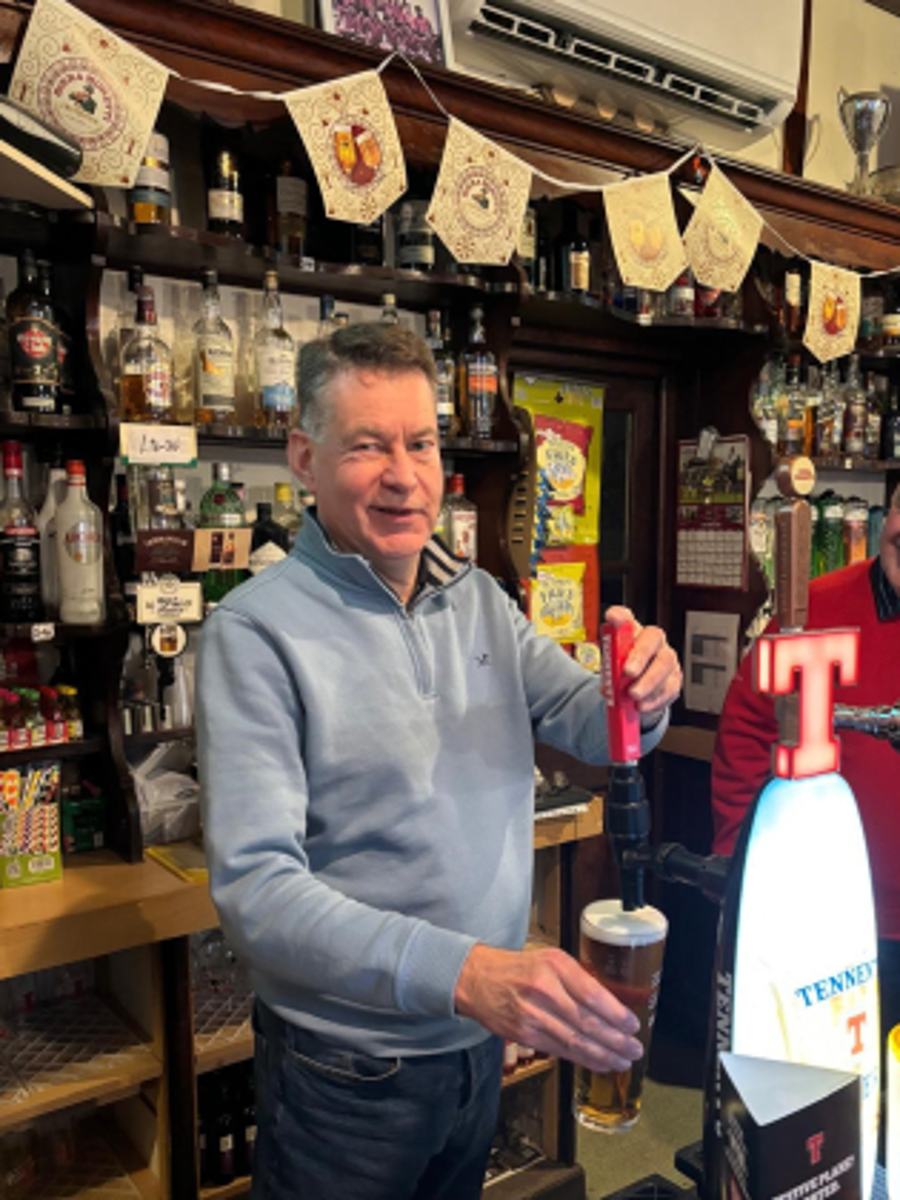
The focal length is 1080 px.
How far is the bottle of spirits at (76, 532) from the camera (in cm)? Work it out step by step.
Edges: (78, 460), (81, 625)
Actual span ≈ 31.6 cm
Apparent span = √((81 - 78)² + (625 - 460)²) = 165 px
Distance from the camera = focal length × actual span / apparent span = 1080 × 31.6 / 165 = 206.8 cm
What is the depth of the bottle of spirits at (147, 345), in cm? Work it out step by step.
Edges: (146, 283), (146, 421)
Actual span ≈ 27.8 cm
Apparent span = 421 - 283 = 138 px
Distance from the camera = focal length × actual span / apparent span = 1080 × 27.8 / 138 = 217.6 cm
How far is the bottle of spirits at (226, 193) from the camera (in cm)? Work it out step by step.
Edges: (226, 149), (226, 235)
Actual span ≈ 17.6 cm
Apparent span = 235 - 149 = 86 px
Distance from the camera = focal length × actual span / apparent span = 1080 × 17.6 / 86 = 221.0 cm
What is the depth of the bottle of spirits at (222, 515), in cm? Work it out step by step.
Edges: (214, 462), (222, 598)
Actual span ≈ 29.8 cm
Apparent span = √((222 - 214)² + (598 - 462)²) = 136 px
Distance from the camera = focal length × actual span / apparent span = 1080 × 29.8 / 136 = 236.6 cm
